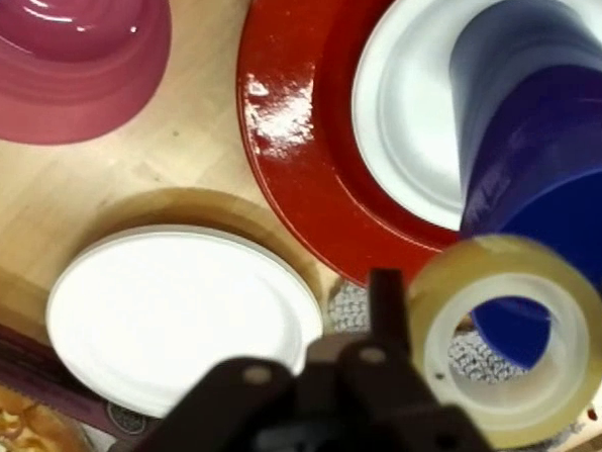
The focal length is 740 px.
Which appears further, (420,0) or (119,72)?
(119,72)

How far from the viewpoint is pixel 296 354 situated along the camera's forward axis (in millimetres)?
445

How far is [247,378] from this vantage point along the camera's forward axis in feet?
0.380

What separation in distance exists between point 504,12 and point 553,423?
8.01 inches

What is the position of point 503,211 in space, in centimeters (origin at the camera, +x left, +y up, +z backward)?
(-5.8, 0.4, -20.6)

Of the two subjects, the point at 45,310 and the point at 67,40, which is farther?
the point at 45,310

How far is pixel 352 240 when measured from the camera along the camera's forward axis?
376 millimetres

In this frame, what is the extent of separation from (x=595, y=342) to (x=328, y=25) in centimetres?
19.9

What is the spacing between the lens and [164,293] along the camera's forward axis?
1.401ft

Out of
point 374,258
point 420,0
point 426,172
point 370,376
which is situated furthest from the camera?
point 374,258

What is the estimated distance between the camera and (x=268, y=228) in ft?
1.319

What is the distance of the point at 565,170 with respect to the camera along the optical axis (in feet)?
0.643

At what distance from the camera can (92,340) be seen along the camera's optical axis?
44.9cm

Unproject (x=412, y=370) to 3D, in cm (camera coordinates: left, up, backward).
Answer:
(-1.8, -2.4, -12.0)

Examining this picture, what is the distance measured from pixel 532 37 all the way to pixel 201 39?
145mm

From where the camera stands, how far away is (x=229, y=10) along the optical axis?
329 millimetres

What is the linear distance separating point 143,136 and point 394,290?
0.248 meters

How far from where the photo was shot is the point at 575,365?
15.5cm

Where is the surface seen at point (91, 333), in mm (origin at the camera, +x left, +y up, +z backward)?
(121, -63, -445)

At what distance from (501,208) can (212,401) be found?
124 mm

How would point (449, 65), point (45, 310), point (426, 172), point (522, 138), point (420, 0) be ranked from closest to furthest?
point (522, 138), point (420, 0), point (449, 65), point (426, 172), point (45, 310)

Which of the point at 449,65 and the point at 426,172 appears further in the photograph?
the point at 426,172

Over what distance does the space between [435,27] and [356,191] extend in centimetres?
8.9
